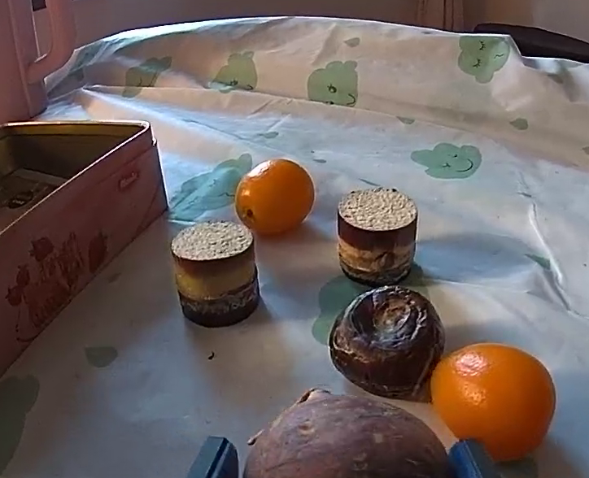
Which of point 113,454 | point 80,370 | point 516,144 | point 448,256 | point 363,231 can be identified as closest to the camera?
point 113,454

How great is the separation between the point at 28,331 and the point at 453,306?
176 millimetres

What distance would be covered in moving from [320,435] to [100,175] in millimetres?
171

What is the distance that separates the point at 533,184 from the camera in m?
0.281

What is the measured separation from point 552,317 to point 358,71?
27.6 cm

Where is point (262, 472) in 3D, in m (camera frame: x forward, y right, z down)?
(0.096, -0.007, 0.048)

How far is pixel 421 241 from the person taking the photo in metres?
0.232

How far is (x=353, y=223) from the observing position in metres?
0.197

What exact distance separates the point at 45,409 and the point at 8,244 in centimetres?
6.5

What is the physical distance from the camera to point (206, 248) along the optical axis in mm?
186

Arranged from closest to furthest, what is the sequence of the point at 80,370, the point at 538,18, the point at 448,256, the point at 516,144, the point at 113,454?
1. the point at 113,454
2. the point at 80,370
3. the point at 448,256
4. the point at 516,144
5. the point at 538,18

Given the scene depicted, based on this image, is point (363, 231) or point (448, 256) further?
point (448, 256)

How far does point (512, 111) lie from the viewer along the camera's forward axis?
13.40 inches

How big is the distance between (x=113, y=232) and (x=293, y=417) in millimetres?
160

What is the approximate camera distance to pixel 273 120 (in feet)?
1.223

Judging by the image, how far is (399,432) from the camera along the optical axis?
0.097 m

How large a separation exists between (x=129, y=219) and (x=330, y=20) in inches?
11.55

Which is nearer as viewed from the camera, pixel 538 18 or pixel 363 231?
pixel 363 231

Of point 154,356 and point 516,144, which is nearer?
point 154,356

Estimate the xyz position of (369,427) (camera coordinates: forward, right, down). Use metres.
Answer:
(0.098, 0.015, 0.039)

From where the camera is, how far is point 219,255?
7.11 inches

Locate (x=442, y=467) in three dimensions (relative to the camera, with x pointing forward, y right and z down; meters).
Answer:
(0.095, 0.031, 0.048)

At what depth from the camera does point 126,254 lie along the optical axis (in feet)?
0.770
